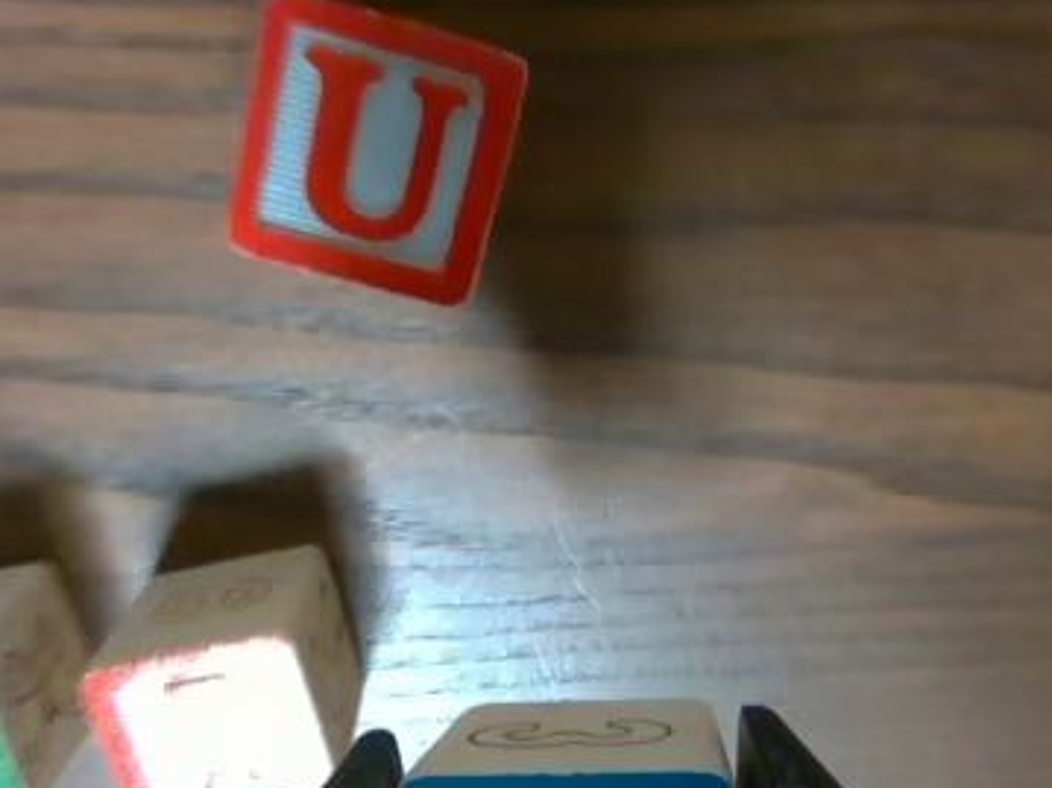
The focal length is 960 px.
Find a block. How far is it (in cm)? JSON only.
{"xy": [388, 95], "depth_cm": 10.8}
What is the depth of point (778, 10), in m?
0.135
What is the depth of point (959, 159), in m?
0.143
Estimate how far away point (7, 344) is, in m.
0.144
